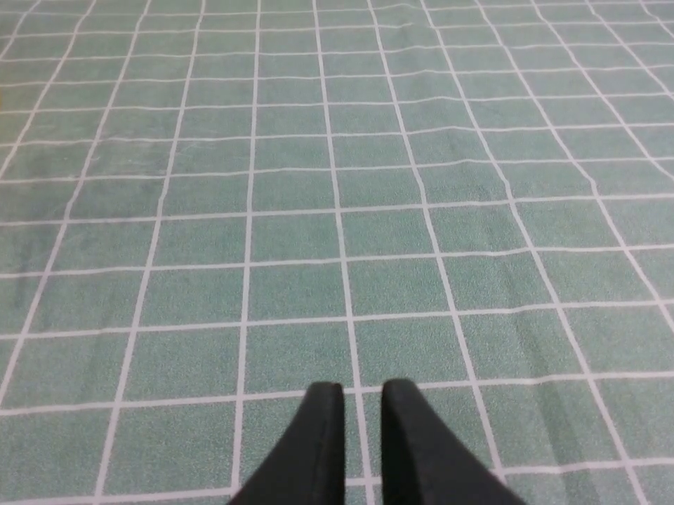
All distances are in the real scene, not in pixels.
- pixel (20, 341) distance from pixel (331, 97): 264 mm
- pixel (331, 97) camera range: 452 mm
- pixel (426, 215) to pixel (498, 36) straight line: 251 mm
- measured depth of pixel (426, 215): 350 mm
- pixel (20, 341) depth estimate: 283 mm
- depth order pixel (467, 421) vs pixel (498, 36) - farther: pixel (498, 36)
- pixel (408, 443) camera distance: 89 mm
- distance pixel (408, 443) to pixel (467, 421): 171 mm
